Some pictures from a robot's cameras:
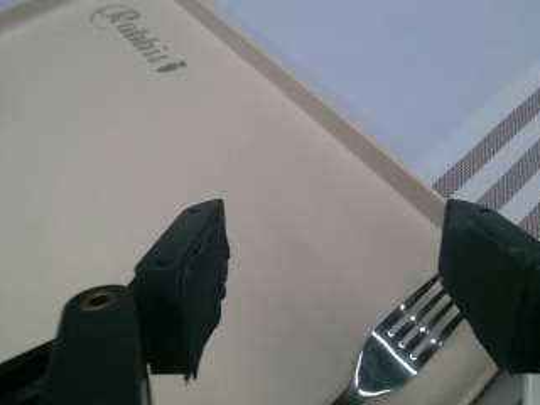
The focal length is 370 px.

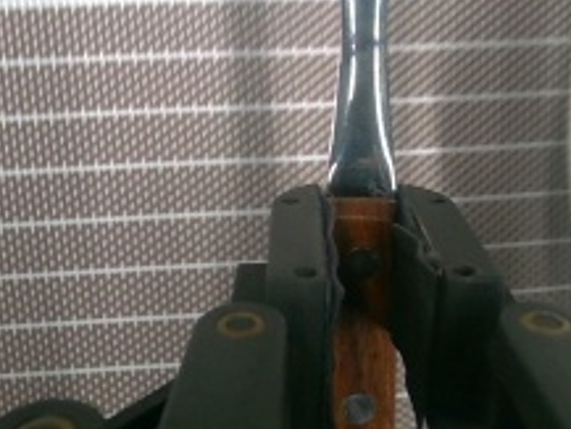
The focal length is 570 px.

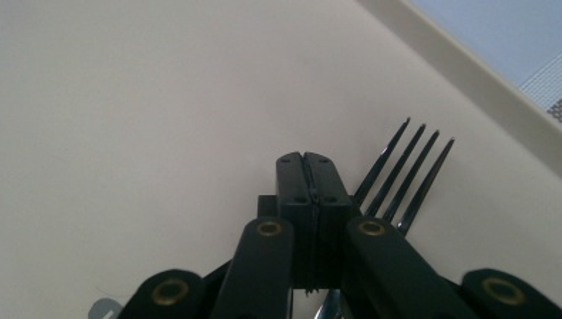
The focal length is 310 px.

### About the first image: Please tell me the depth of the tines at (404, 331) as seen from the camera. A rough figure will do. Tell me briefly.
Close to 0.16 metres.

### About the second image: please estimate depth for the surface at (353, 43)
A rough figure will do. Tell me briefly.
Looks like 0.09 metres.

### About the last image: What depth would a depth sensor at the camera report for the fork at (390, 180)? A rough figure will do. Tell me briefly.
Maybe 0.13 metres.

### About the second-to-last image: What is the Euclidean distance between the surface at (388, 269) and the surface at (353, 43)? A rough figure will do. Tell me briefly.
About 0.04 metres apart.

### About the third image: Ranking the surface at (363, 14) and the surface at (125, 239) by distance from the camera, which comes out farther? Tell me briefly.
The surface at (363, 14), it's more distant.

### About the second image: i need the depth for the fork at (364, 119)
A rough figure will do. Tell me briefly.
Estimated at 0.09 metres.

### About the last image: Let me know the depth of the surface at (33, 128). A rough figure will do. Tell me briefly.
0.15 metres from the camera.

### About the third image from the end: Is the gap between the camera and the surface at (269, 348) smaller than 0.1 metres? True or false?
False

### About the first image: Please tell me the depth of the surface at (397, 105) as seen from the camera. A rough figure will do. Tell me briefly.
It's 0.23 metres away.

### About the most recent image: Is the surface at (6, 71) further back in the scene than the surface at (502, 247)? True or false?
True

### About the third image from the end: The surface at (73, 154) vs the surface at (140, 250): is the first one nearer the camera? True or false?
False

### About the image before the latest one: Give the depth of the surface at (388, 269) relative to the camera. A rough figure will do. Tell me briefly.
About 0.09 metres from the camera.

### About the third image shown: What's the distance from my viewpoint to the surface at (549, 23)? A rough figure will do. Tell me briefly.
Depth: 0.15 metres.

